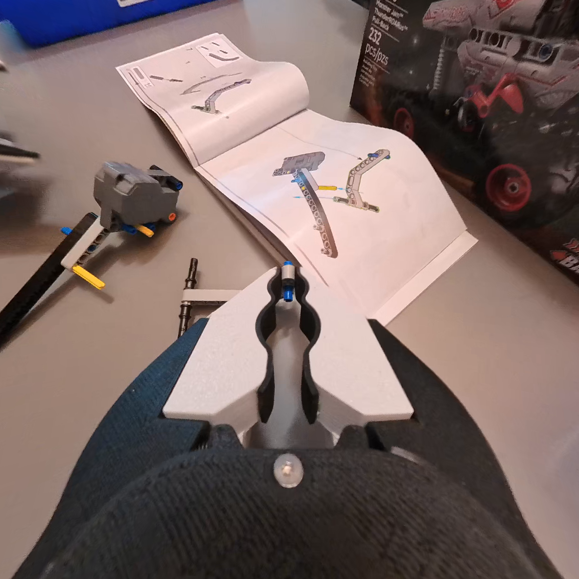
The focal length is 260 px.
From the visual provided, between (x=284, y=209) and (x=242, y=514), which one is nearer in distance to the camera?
(x=242, y=514)

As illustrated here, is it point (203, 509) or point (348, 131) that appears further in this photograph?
point (348, 131)

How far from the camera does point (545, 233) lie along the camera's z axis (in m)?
0.179

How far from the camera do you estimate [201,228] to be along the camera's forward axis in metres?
0.199

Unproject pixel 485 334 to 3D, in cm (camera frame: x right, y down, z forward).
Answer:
(12.8, 2.9, 16.8)

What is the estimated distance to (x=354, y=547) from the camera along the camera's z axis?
0.132ft

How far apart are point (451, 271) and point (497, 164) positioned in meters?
0.079

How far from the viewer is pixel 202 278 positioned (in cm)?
18.2

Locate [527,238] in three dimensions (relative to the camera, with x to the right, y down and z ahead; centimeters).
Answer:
(17.5, -3.8, 19.1)

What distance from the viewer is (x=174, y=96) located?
0.240m

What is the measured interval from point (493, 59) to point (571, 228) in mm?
115

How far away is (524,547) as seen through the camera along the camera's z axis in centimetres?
4.3

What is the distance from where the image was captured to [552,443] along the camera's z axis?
0.144 meters

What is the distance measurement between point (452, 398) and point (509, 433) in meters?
0.125

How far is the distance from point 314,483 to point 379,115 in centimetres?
28.1

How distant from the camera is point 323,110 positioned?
0.254 metres

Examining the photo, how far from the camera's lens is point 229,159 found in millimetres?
218

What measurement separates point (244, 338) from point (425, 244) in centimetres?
15.6

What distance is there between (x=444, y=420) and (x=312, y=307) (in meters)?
0.054

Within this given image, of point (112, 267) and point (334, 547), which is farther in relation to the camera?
point (112, 267)

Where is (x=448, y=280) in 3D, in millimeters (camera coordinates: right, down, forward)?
(113, -7, 183)

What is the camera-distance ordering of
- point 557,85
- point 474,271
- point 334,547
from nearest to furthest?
point 334,547 → point 557,85 → point 474,271

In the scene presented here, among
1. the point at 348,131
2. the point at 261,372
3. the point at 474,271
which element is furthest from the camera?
the point at 348,131
